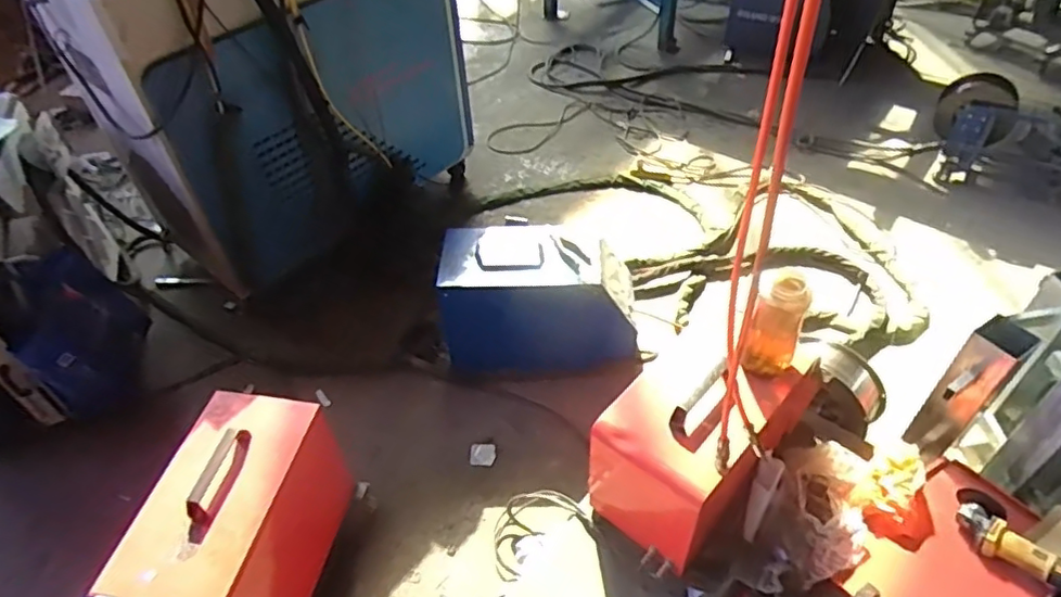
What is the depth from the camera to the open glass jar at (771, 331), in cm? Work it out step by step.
Edge pixels: (794, 274), (759, 375)
True size across the line of sight ≈ 20.7 cm
Apparent size = √((794 − 759)² + (375 − 274)²) = 107 px
Focal length ≈ 650 px
Depth = focal length × true size / apparent size = 650 × 20.7 / 107 = 125.7 cm
